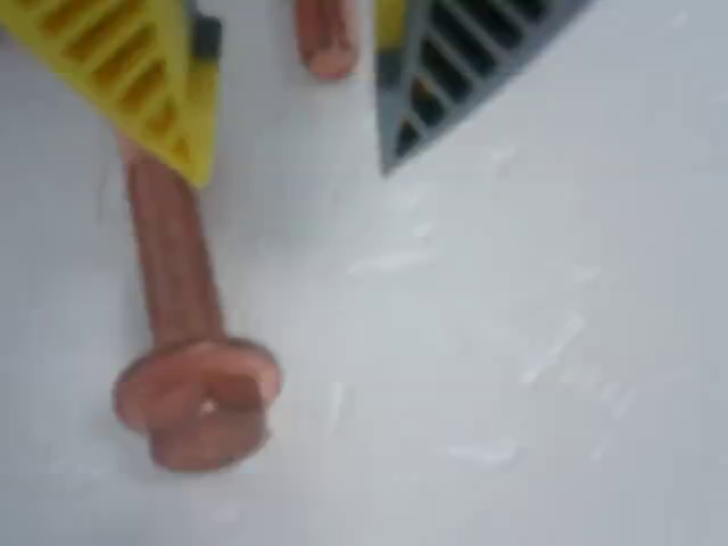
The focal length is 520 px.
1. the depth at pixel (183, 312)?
~4.9 inches
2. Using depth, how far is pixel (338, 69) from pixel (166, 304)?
~2.9 inches
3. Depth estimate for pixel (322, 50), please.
~5.0 inches
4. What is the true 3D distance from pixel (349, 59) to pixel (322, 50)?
~0.3 inches
